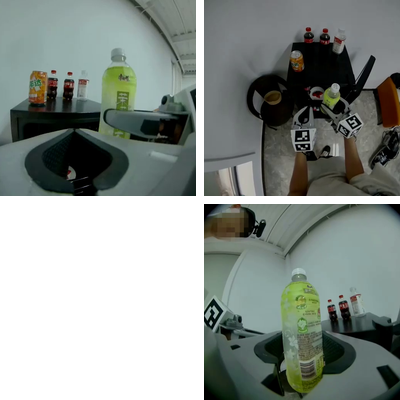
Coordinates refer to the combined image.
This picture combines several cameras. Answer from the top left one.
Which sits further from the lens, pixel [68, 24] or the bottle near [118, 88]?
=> Probably pixel [68, 24].
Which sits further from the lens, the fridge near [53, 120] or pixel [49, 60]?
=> Probably pixel [49, 60].
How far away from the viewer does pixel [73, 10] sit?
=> 50.9 cm, roughly.
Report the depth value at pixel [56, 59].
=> 50.7 cm from the camera.
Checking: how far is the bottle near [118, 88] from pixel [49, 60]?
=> Close to 55.0 cm.
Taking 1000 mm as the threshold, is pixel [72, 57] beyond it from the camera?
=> no
